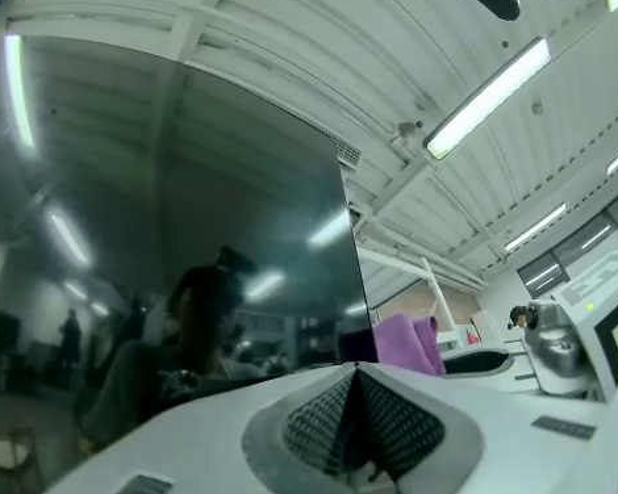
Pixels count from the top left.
<question>What's the depth of the point at (533, 209) in this frame? Use a full sentence.</question>
<answer>The point at (533, 209) sits 176 cm from the camera.</answer>
<question>When you look at this picture and think about how far things are from the camera, which would you say is nearer, the cloth at (406, 340) or the point at (380, 184)? Use a full sentence.</question>
<answer>When the cloth at (406, 340) and the point at (380, 184) are compared by distance to the camera, the closer is the cloth at (406, 340).</answer>
<question>Now find how far the cloth at (406, 340) is from the point at (322, 175). Use a full sentence.</question>
<answer>The segment joining the point at (322, 175) and the cloth at (406, 340) has a length of 21 cm.</answer>
<question>does the camera sit more than 100 cm from the point at (339, 117)
Reply YES or NO.</question>
<answer>YES</answer>
<question>How far is the point at (322, 175) from me, looking through this camera? Use a full sentence.</question>
<answer>The distance from the camera to the point at (322, 175) comes out to 25 cm.</answer>
